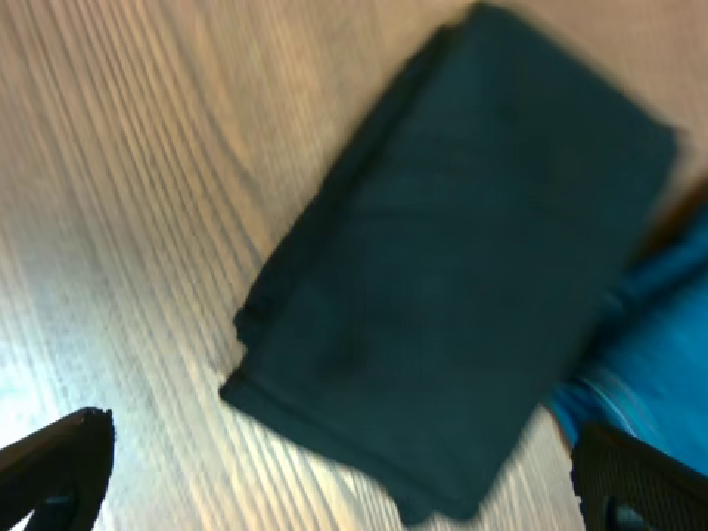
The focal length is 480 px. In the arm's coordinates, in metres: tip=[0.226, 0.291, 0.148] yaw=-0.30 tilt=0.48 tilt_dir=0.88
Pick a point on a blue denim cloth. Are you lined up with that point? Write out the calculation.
Blue denim cloth: pixel (695, 375)
Where the gripper would land: (287, 337)
Offset right in the image ≈ 0.192 m
Offset up in the image ≈ -0.019 m
Image right, in the arm's axes = (cos(yaw), sin(yaw)) = (cos(-0.30), sin(-0.30)) = (0.955, -0.296)
Image up, in the arm's axes = (-sin(yaw), cos(yaw)) = (0.296, 0.955)
Move = offset right × image right + offset up × image up = 0.192 × (0.955, -0.296) + (-0.019) × (0.296, 0.955) = (0.178, -0.075) m
New position = tip + move = (0.226, 0.291) + (0.178, -0.075) = (0.404, 0.216) m
Distance to move = √(0.178² + (-0.075)²) = 0.193 m
Lined up (within 0.02 m)? 0.193 ≥ 0.02, so no
